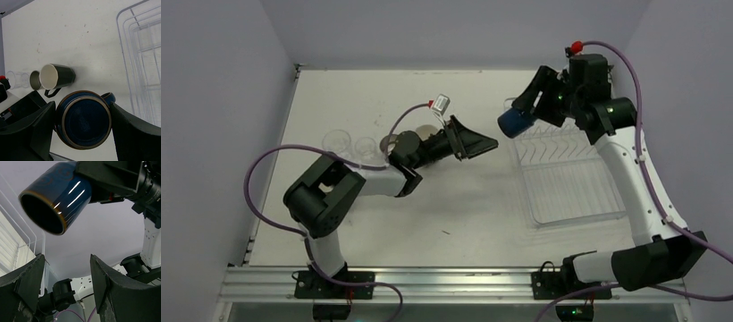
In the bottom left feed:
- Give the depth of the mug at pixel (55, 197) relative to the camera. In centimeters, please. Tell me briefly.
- The mug at pixel (55, 197) lies at roughly 12.8 cm from the camera.
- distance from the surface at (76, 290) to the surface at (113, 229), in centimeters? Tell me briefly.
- The estimated distance from the surface at (113, 229) to the surface at (76, 290) is 40.0 cm.
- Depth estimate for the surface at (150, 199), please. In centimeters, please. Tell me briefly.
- The surface at (150, 199) has a depth from the camera of 25.5 cm.
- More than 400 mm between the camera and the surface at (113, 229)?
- Yes
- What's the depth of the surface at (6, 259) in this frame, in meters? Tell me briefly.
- Measured from the camera, the surface at (6, 259) is 0.427 m away.
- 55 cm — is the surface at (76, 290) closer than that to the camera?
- Yes
